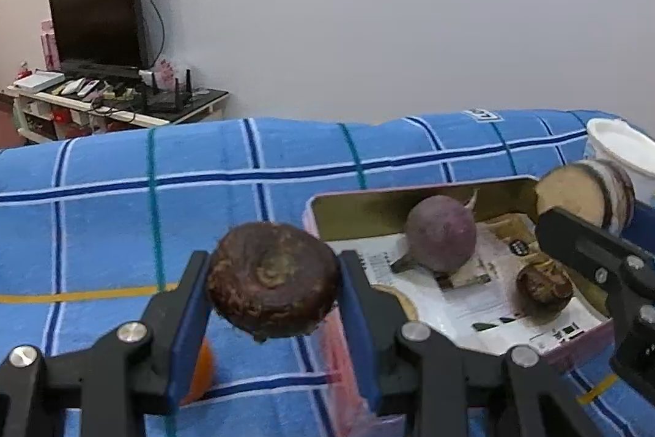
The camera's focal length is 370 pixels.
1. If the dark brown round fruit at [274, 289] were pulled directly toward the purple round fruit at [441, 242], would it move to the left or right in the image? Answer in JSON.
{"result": "right"}
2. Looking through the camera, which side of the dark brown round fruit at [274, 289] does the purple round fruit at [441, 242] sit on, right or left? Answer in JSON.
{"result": "right"}
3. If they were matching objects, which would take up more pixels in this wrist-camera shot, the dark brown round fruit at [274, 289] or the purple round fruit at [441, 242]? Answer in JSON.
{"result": "the dark brown round fruit"}
